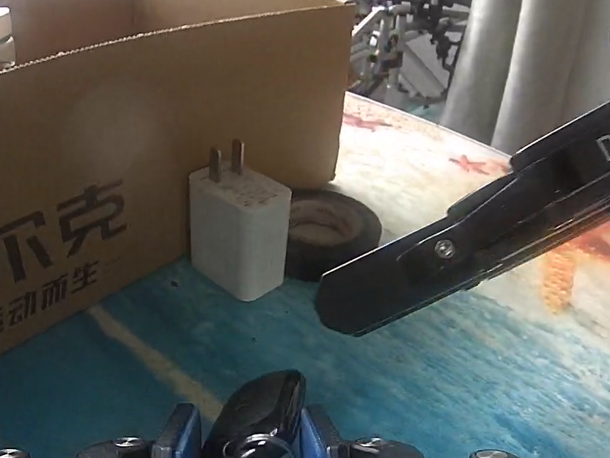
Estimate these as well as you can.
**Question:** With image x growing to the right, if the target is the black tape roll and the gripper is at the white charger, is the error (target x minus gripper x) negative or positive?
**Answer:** positive

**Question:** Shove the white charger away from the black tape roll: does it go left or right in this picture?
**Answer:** left

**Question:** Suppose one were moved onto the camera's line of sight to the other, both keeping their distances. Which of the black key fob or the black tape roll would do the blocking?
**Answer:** the black key fob

